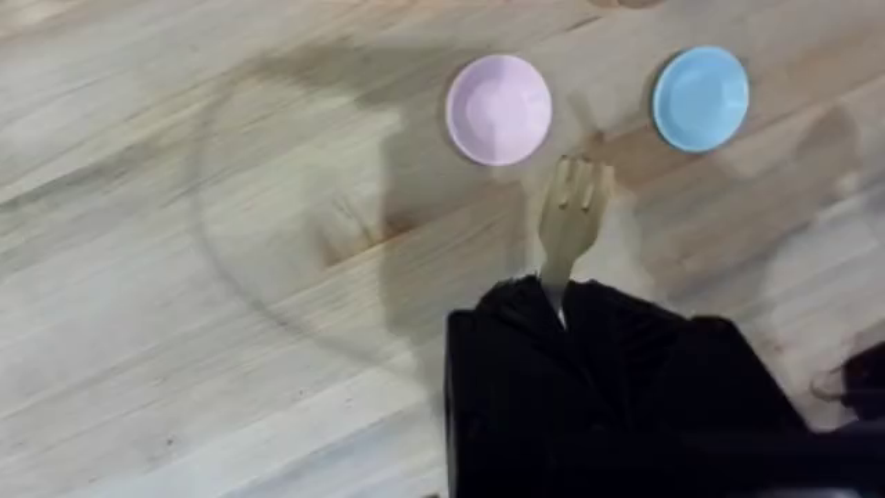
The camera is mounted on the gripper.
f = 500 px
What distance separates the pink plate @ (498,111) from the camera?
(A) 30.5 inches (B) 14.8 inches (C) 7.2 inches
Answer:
(B) 14.8 inches
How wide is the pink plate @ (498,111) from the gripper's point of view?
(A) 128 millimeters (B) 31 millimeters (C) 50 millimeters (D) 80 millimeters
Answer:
(D) 80 millimeters
